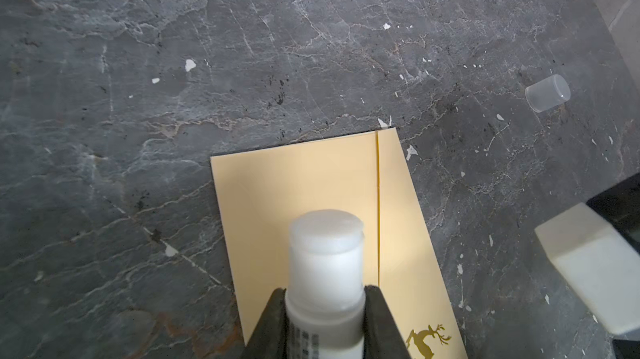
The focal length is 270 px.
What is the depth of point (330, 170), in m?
0.144
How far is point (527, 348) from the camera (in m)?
0.170
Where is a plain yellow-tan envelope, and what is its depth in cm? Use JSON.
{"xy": [349, 173], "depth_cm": 14.9}
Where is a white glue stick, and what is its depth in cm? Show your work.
Location: (325, 292)
Edges: (286, 308), (363, 308)
Span in the image = 363 − 286 = 77 px
Real span ≈ 2.2 cm
Distance from the camera = focal length × real span / span in the image = 270 × 2.2 / 77 = 7.7 cm
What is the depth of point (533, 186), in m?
0.223
